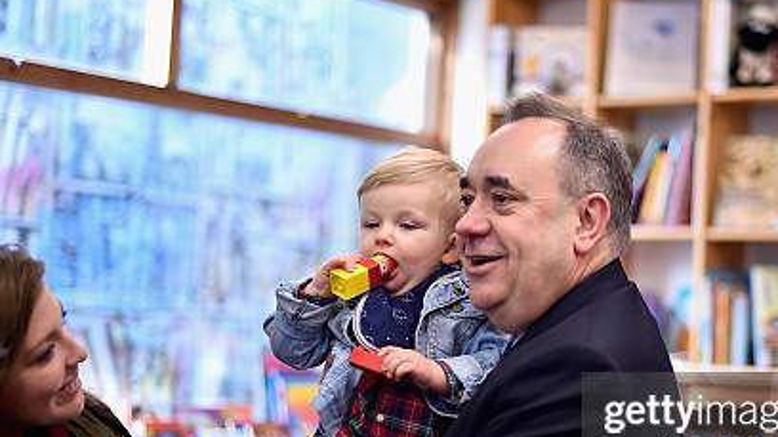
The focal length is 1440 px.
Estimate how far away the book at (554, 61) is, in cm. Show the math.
Opposite edges: (512, 61), (587, 61)
Physical size ≈ 28.9 cm
Size in pixels = 587 - 512 = 75 px
Distance from the camera = focal length × physical size / size in pixels = 1440 × 28.9 / 75 = 554.9 cm
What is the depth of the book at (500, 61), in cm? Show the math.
Opposite edges: (500, 25), (498, 107)
Physical size ≈ 32.0 cm
Size in pixels = √((500 - 498)² + (107 - 25)²) = 82 px
Distance from the camera = focal length × physical size / size in pixels = 1440 × 32.0 / 82 = 562.0 cm
